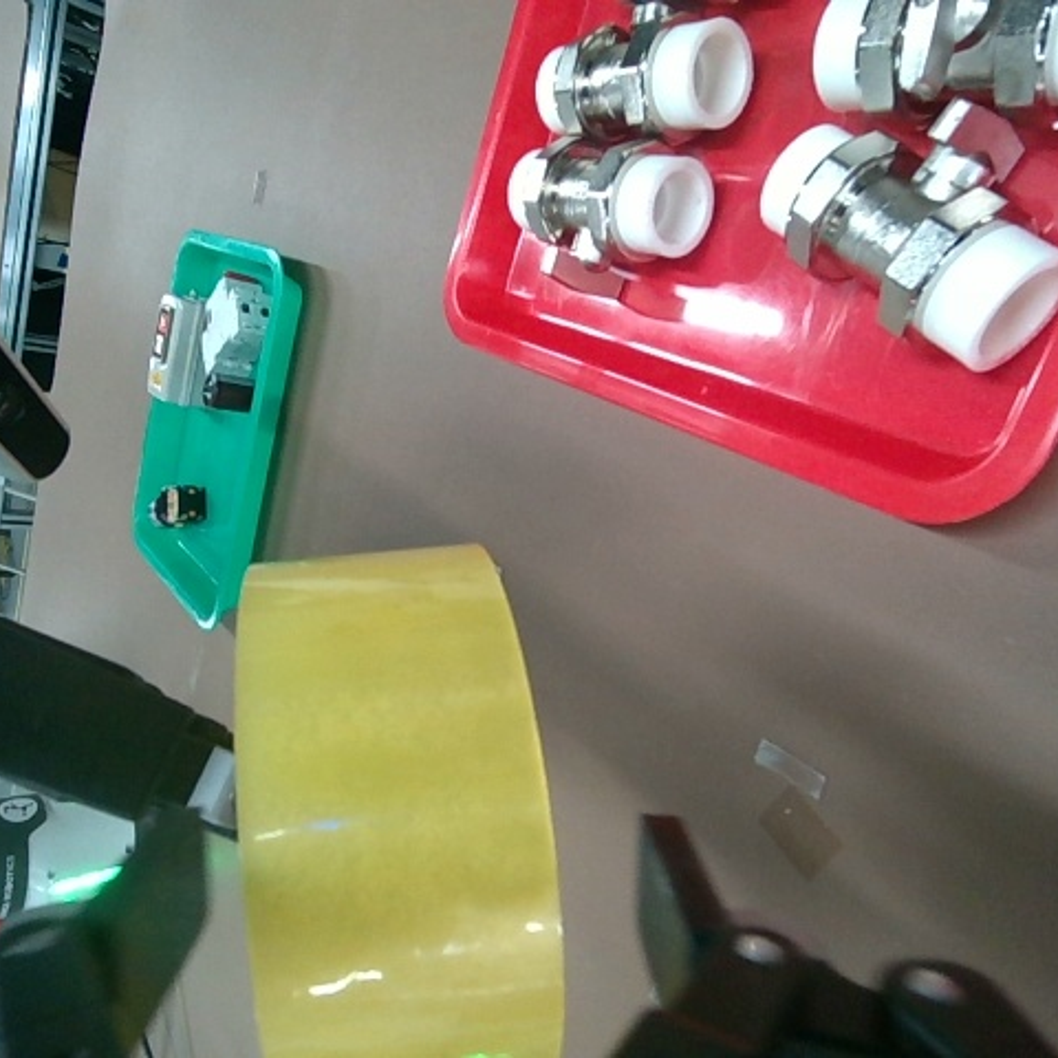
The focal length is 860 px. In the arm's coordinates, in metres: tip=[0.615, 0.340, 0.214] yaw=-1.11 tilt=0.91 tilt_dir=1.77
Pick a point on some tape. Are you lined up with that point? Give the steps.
Tape: at (393, 796)
Going straight down, the gripper lands at: (929, 727)
Error right in the picture ≈ 0.020 m, after correcting for the viewing angle (in raw pixels, the point is left of the landing spot)
Error up in the picture ≈ 0.015 m, after correcting for the viewing angle (in raw pixels, the point is below the landing spot)
Picture right, in the arm's axes = (cos(yaw), sin(yaw)) = (cos(-1.11), sin(-1.11)) = (0.445, -0.896)
Picture up, in the arm's axes = (-sin(yaw), cos(yaw)) = (0.896, 0.445)
Move = error right × picture right + error up × picture up = 0.020 × (0.445, -0.896) + 0.015 × (0.896, 0.445) = (0.022, -0.011) m
New position = tip + move = (0.615, 0.340) + (0.022, -0.011) = (0.637, 0.329) m
Length of the move = √(0.022² + (-0.011)²) = 0.025 m
Lined up (within 0.02 m)? 0.025 ≥ 0.02, so no
